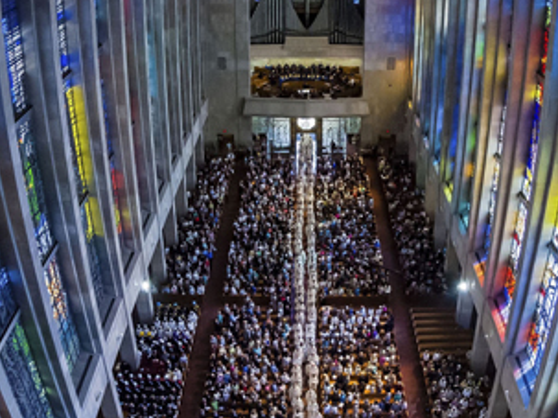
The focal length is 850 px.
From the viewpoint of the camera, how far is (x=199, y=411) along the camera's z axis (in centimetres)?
1991

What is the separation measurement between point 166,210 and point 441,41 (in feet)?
34.8

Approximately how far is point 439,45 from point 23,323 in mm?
17919

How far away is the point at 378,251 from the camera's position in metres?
26.8

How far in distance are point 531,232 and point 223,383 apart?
8.15 meters

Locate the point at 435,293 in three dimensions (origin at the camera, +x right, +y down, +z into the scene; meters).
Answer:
(4.64, 2.48, 24.97)

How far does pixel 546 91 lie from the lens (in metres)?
15.8

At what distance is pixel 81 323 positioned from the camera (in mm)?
17741

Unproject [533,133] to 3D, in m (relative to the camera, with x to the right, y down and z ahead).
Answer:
(5.61, -1.67, 18.37)

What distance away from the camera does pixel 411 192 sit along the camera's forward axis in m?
32.1

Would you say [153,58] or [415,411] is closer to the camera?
[415,411]

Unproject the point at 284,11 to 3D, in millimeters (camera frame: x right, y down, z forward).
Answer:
(265, -8665, 36812)

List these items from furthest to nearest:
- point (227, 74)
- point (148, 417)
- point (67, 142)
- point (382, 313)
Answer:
point (227, 74) → point (382, 313) → point (148, 417) → point (67, 142)

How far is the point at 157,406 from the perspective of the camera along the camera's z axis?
19.9m

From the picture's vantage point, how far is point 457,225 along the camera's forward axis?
24200 millimetres

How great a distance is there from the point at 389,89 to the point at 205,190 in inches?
374

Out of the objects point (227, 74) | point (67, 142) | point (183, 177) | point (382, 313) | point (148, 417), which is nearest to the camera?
point (67, 142)

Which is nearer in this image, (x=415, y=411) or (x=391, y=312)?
(x=415, y=411)

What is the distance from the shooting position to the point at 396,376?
822 inches

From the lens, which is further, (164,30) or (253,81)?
(253,81)

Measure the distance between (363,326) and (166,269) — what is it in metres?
6.62

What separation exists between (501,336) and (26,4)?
12.1 meters

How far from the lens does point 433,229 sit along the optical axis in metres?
28.7
